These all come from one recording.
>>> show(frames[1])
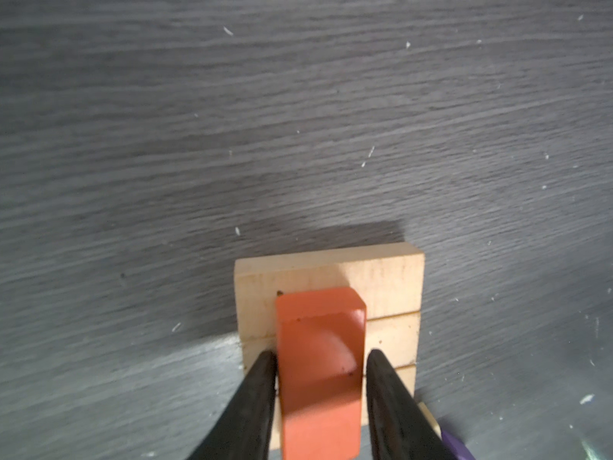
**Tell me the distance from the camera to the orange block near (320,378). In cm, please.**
8.3 cm

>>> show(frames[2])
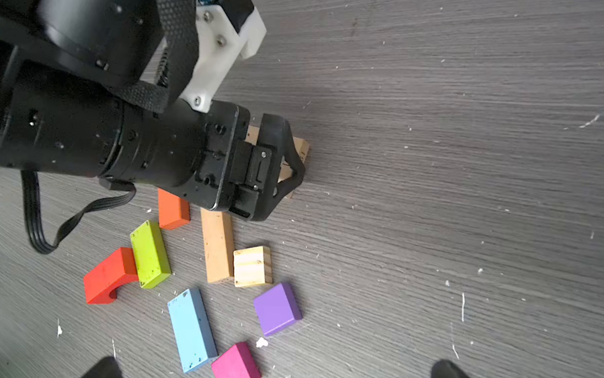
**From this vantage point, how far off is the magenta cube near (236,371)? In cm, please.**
26.1 cm

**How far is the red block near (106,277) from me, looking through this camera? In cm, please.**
32.8 cm

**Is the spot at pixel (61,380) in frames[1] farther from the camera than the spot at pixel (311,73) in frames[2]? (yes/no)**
No

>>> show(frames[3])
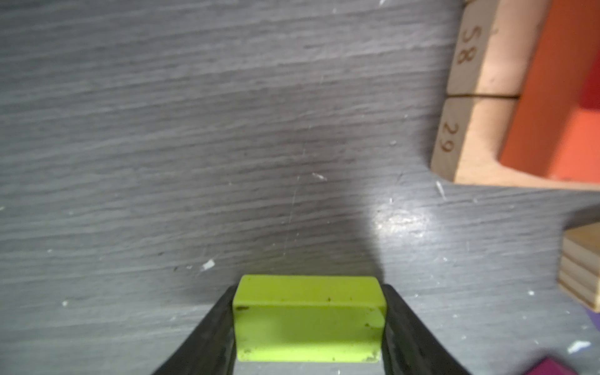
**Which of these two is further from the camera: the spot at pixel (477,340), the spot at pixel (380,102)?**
The spot at pixel (477,340)

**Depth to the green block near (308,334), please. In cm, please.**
8.4 cm

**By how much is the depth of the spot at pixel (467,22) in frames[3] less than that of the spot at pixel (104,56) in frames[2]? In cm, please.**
5.3 cm

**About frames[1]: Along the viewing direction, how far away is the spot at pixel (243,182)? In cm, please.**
9.6 cm

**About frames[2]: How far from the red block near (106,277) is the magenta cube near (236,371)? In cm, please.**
17.0 cm

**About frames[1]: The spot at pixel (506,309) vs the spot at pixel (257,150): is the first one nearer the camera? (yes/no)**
No

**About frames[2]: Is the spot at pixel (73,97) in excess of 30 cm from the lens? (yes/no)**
No

